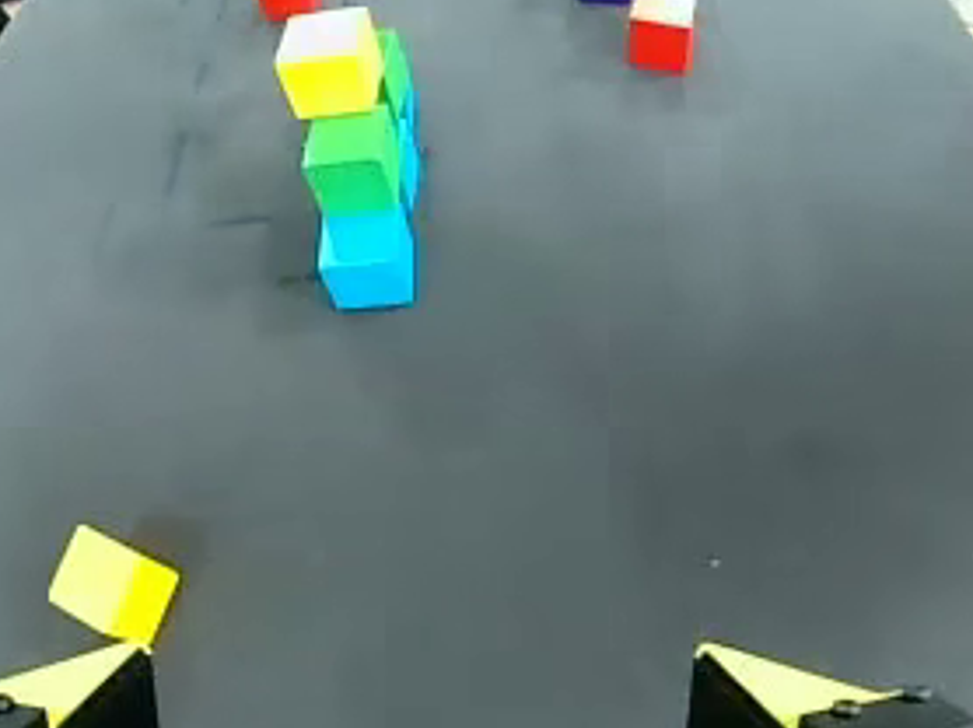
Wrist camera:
- Wider than 2 centimetres? I mean the green cube at pixel column 351, row 162. Yes or no?
- Yes.
- Estimate the real-world distance between the green cube at pixel column 351, row 162 and the yellow cube at pixel column 117, row 589. A rough figure will do. Don't use digits.
- Seventeen centimetres.
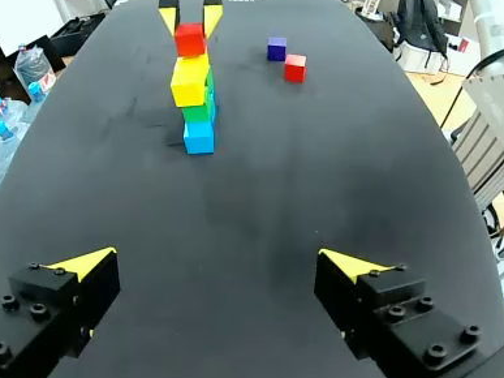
- Wider than 7.3 centimetres? I mean the yellow cube at pixel column 190, row 74. Yes or no?
- No.
- Estimate the real-world distance between the purple cube at pixel column 276, row 46 and the yellow cube at pixel column 190, row 74. A rough figure will do. Don't use digits.
- Twenty-one centimetres.
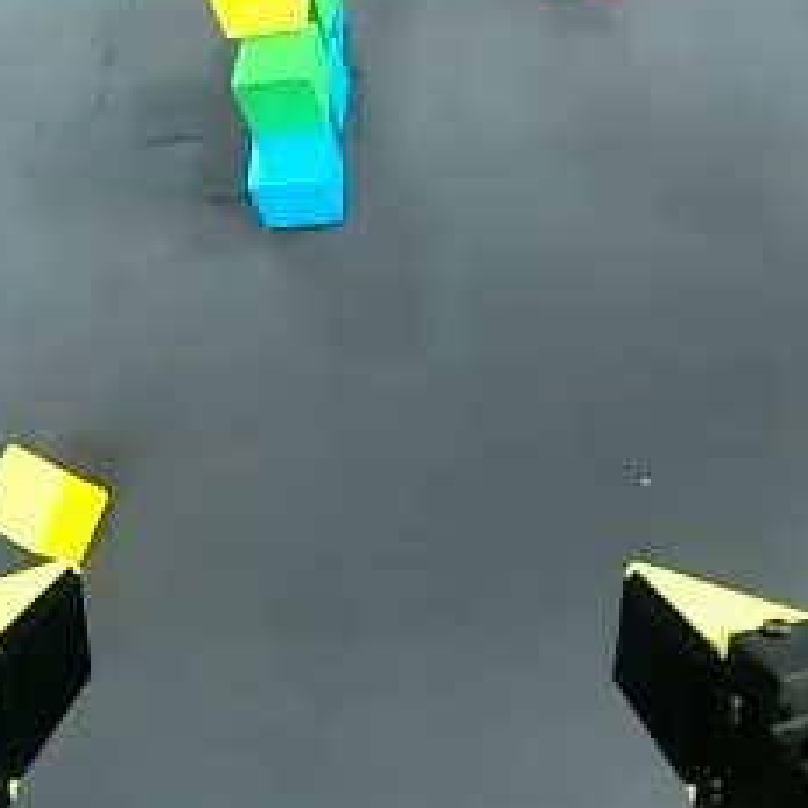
- Estimate the real-world distance between the green cube at pixel column 281, row 78 and the yellow cube at pixel column 47, row 508. A rough figure will do. Don't use digits.
- Seventeen centimetres.
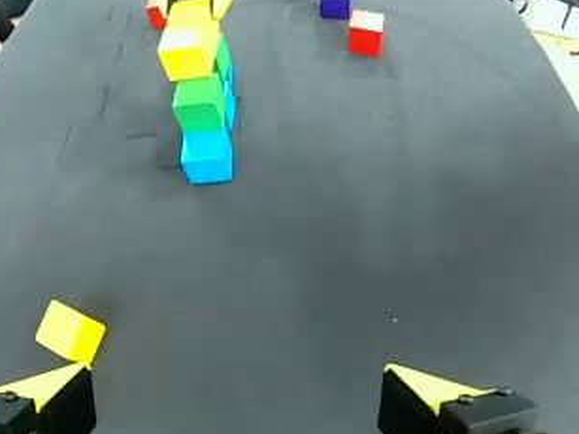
- Estimate the real-world distance between the yellow cube at pixel column 72, row 334 and the green cube at pixel column 198, row 104. A rough figure will do. Don't use digits.
- Seventeen centimetres.
